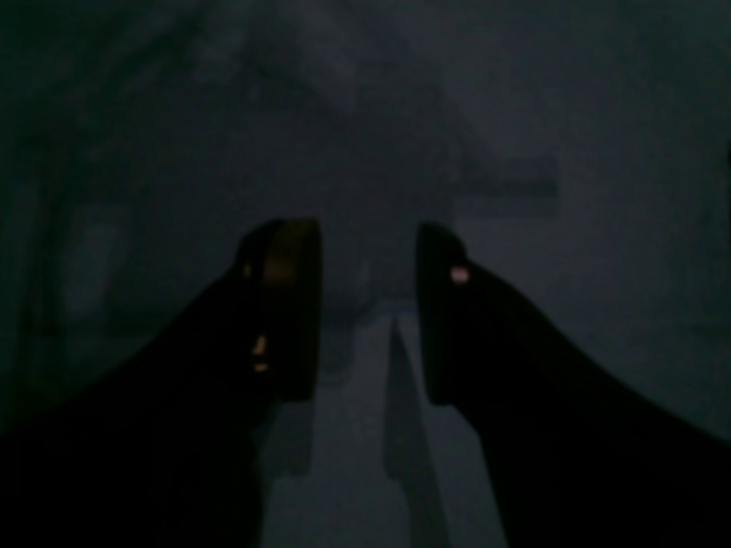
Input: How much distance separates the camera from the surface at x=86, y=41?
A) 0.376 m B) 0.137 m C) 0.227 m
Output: B) 0.137 m
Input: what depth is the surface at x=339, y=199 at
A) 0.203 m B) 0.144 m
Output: B) 0.144 m
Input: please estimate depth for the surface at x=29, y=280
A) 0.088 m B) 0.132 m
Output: B) 0.132 m
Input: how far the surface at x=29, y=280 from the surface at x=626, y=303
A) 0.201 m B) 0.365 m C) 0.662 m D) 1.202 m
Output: A) 0.201 m
